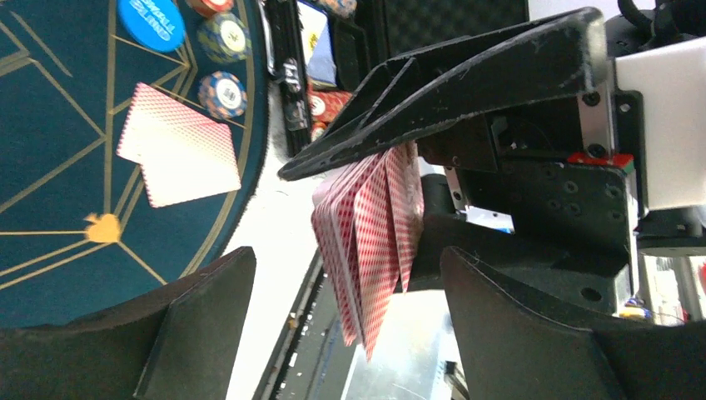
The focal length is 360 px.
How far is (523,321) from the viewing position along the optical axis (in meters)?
0.077

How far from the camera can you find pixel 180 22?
0.990ft

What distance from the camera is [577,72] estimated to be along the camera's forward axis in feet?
0.336

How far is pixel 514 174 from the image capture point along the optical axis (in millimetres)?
157

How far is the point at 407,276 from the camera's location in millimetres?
167

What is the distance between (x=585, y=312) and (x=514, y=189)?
92 millimetres

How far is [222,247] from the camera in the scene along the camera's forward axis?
33.2cm

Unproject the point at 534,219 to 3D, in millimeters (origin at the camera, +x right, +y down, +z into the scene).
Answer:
(82, 7, 162)

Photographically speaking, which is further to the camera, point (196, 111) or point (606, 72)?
point (196, 111)

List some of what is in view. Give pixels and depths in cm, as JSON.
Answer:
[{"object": "blue disc", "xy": [149, 20], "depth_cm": 28.1}, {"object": "fanned deck", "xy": [370, 242], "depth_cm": 12.6}]

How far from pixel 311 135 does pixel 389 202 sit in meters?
0.274

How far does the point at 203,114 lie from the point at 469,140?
25.3 centimetres

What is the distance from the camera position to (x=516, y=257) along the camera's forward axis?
0.155m

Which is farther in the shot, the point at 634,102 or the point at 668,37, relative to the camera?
the point at 668,37

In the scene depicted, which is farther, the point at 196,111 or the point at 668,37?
the point at 196,111

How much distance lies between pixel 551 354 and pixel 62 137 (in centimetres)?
29.4

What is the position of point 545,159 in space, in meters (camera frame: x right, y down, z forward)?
(0.077, -0.018, 0.143)

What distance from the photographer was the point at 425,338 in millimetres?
730
